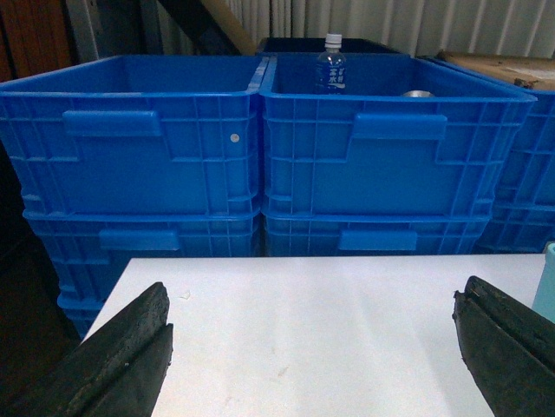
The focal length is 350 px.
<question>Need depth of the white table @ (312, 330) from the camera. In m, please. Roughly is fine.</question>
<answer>0.37 m</answer>
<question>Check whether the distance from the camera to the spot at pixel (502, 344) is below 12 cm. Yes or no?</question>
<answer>yes</answer>
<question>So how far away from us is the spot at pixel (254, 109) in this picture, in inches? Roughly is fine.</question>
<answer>16 in</answer>
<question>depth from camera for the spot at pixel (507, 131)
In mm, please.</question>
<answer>411 mm</answer>
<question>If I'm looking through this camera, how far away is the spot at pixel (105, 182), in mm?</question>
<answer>431 mm</answer>
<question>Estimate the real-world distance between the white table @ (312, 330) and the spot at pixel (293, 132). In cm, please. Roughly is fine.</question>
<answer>22 cm</answer>
